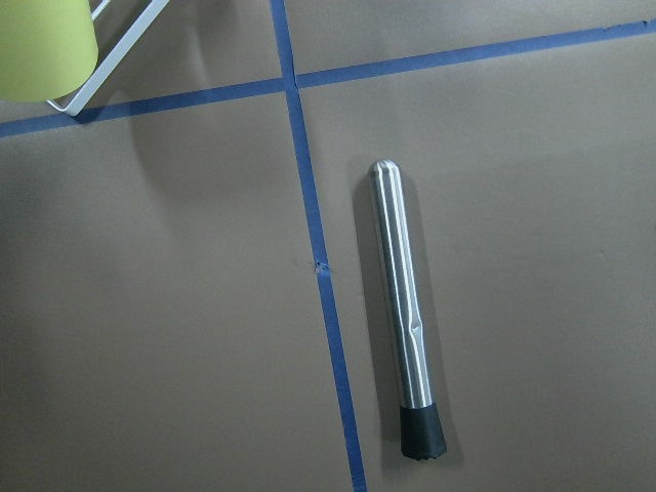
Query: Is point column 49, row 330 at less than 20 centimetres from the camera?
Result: No
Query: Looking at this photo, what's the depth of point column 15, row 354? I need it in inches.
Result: 13.3 inches
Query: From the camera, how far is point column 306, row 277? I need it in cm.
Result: 34.6 centimetres
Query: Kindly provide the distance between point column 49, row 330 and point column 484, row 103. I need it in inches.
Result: 13.9 inches
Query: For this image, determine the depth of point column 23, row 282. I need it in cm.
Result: 33.8 centimetres
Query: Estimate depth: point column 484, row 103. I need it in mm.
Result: 348 millimetres
